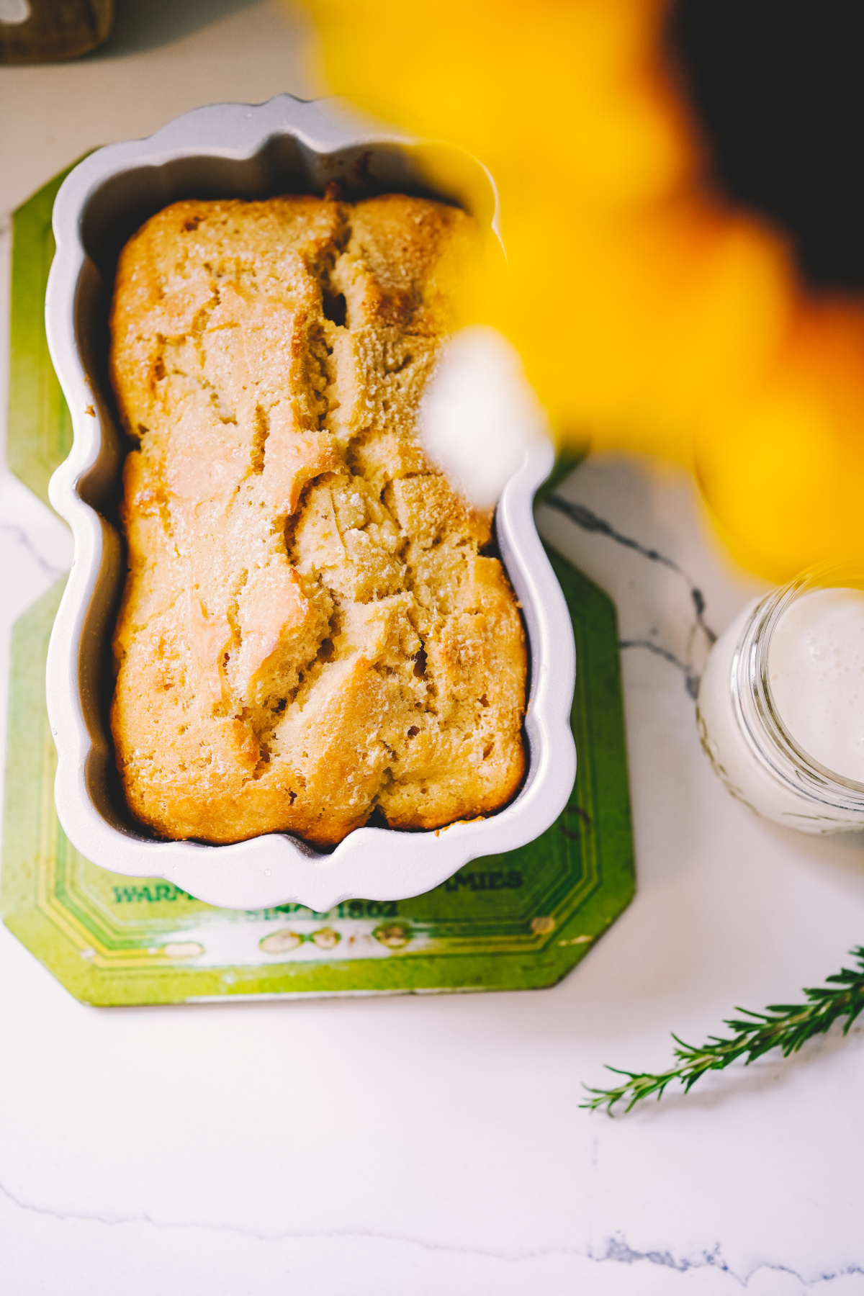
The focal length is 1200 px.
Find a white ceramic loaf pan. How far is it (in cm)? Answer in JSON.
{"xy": [97, 561], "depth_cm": 37.6}
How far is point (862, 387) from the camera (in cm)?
46.2
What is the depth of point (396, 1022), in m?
0.445
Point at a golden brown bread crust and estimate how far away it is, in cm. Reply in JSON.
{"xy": [302, 533], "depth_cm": 37.3}
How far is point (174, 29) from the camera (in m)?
0.473
